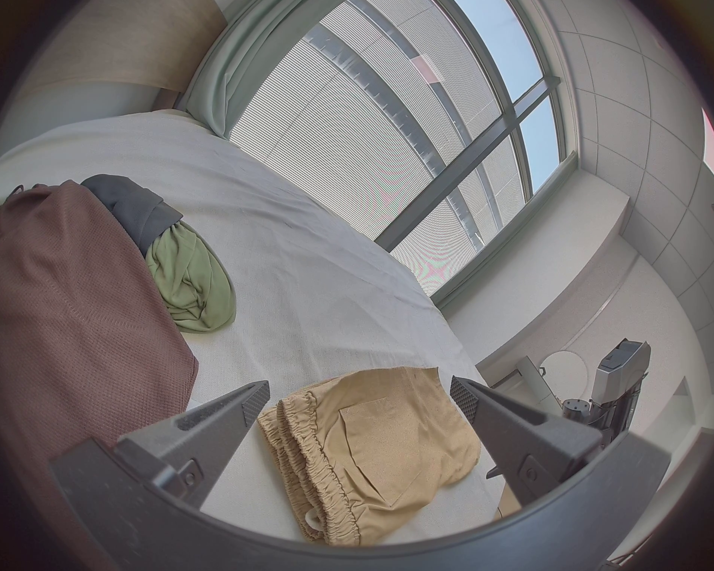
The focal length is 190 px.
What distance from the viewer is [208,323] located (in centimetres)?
17.3

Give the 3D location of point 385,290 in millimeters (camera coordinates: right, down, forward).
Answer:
(110, 18, 736)

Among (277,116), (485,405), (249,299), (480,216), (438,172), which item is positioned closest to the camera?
(485,405)

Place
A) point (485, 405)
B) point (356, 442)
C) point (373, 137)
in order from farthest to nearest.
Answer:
1. point (373, 137)
2. point (356, 442)
3. point (485, 405)

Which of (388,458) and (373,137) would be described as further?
(373,137)

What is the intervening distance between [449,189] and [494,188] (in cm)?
59.1

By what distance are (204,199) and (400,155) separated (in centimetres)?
124.4

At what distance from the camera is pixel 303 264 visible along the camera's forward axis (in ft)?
1.396

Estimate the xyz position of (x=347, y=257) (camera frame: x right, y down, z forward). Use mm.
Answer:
(-35, -101, 689)

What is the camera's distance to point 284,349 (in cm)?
24.1

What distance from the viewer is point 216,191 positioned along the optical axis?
1.145 ft

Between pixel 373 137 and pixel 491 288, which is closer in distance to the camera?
pixel 373 137

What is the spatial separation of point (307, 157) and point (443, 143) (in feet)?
3.264

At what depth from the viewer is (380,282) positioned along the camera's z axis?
0.761 m

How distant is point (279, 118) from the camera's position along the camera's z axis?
0.753m

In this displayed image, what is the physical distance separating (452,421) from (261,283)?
1.696 feet

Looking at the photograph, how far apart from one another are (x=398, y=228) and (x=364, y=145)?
0.670 metres

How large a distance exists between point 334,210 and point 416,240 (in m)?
0.741

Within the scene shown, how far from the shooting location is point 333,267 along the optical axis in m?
0.538

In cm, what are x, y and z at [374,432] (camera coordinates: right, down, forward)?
(2.3, 19.5, 21.8)

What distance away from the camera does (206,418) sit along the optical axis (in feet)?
0.147

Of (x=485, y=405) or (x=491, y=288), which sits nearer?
(x=485, y=405)

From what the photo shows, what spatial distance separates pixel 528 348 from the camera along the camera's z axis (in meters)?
1.770
